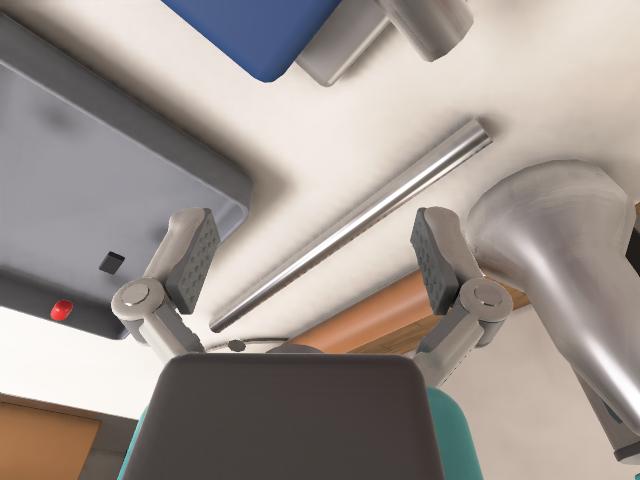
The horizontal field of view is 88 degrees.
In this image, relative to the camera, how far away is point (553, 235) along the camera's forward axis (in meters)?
0.181

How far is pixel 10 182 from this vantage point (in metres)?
0.207

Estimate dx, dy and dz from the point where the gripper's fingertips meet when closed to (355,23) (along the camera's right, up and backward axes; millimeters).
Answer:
(16, 80, -13)

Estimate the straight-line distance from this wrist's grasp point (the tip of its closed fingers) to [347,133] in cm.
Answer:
8.5

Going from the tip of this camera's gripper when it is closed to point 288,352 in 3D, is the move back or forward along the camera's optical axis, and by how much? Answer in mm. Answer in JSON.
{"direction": "back", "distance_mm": 77}

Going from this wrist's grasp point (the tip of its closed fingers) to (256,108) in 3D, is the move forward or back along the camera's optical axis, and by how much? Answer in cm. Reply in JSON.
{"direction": "forward", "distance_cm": 5.4}

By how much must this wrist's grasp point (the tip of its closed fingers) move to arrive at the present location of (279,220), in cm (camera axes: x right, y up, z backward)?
(-2.6, 0.7, -11.3)

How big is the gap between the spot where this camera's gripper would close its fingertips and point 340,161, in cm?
8.9

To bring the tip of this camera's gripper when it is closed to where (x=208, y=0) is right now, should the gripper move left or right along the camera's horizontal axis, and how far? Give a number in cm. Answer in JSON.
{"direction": "left", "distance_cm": 3.2}

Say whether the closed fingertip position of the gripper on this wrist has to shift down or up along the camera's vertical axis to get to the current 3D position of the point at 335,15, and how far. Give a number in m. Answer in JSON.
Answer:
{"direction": "up", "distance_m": 0.082}

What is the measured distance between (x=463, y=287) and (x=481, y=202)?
5.80 inches

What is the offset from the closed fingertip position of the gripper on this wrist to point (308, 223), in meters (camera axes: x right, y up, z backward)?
(-0.006, 0.005, -0.115)

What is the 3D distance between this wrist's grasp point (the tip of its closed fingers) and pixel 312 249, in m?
0.119

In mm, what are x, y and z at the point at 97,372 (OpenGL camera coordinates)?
(-291, -173, -436)

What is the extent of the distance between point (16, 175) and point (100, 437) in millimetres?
2393

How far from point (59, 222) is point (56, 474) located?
1922 mm

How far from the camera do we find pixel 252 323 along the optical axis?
33.9cm

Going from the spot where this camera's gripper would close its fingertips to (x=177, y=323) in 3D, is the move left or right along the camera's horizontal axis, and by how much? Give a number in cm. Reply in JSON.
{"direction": "left", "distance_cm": 3.3}

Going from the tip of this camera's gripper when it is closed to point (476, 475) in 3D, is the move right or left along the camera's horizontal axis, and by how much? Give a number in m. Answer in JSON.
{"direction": "right", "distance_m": 0.025}

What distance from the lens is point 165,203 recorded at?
0.718ft
